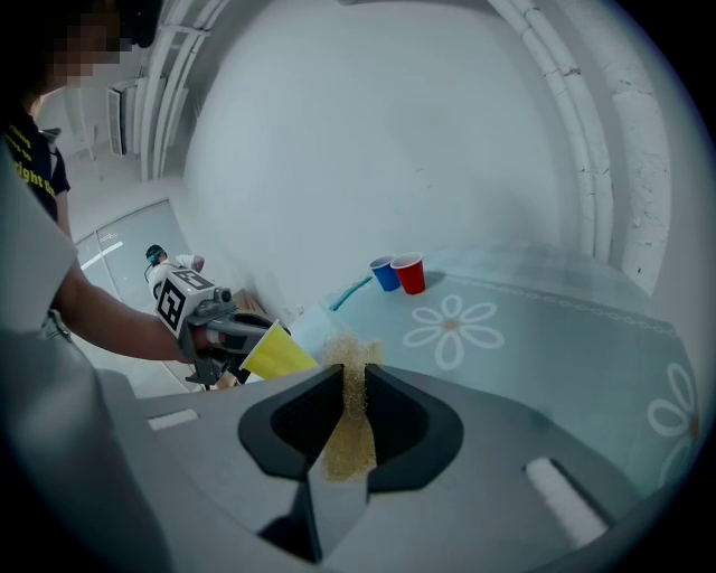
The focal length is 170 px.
Find the distance between point (377, 330) and the camera. Reply in plain English.

Point (377, 330) sits about 32.0 cm away.

Depth to point (317, 127), please. Reply in plain English.

Around 63.1 cm.

Which is nearer to us in this shot, point (443, 198) or point (465, 280)? Reply in plain English.

The nearer one is point (465, 280).

distance from point (252, 259) to point (317, 127)? Reply in plain English.

Roughly 126.5 cm in a straight line.

Which would the camera see as farther away: point (421, 274) or point (252, 259)? Reply in plain English.

Point (252, 259) is further away.

What's the depth of point (509, 247) in this frame? Reply in plain English.

Maybe 35.2 cm.

I'm wondering how far point (465, 280) is from point (509, 247). Reply in plain English.

My estimate is 18.6 cm.

